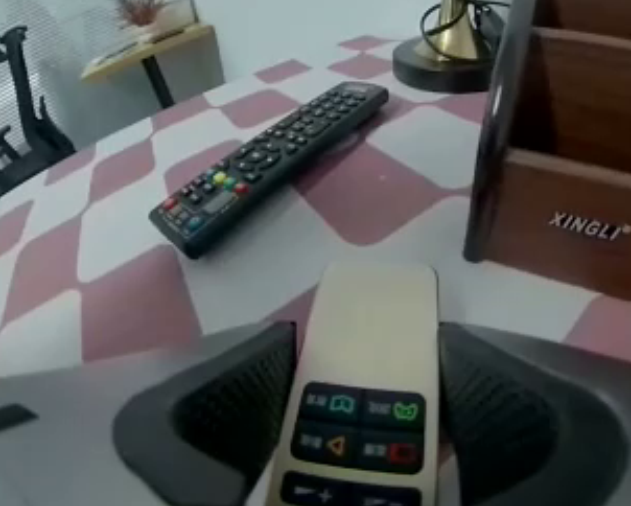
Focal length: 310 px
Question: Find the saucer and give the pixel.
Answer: no saucer visible

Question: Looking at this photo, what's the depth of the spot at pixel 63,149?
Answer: 131.7 centimeters

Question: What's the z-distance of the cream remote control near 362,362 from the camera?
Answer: 10.9 centimeters

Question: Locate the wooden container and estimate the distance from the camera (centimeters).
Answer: 623,153, 9.5 centimeters

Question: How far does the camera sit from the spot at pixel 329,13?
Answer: 50.2 centimeters

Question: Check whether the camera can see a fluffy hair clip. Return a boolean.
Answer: false

